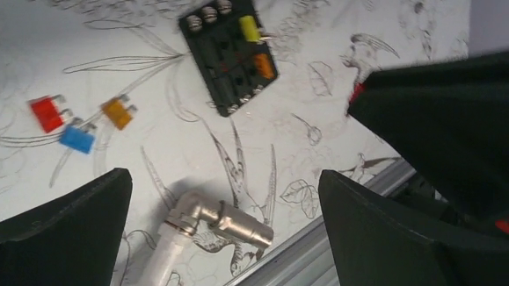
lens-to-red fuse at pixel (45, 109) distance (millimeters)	203
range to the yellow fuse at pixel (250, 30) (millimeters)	254
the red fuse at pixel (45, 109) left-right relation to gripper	left
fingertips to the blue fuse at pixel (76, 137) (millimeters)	113
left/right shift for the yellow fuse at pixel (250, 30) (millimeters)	23 to the right
